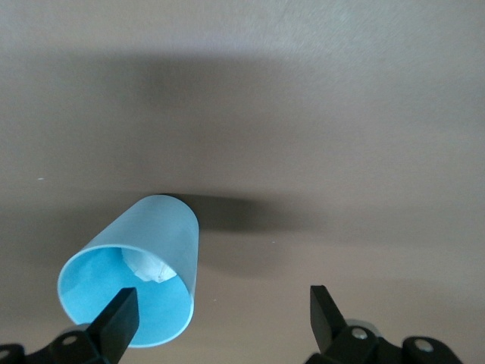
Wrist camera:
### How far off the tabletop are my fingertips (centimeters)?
8 centimeters

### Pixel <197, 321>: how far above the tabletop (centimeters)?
0 centimeters

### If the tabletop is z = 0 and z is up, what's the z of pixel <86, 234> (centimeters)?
0 centimeters

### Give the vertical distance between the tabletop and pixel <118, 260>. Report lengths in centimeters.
3 centimeters

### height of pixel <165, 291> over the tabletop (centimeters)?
4 centimeters

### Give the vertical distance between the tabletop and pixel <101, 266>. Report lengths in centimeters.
4 centimeters

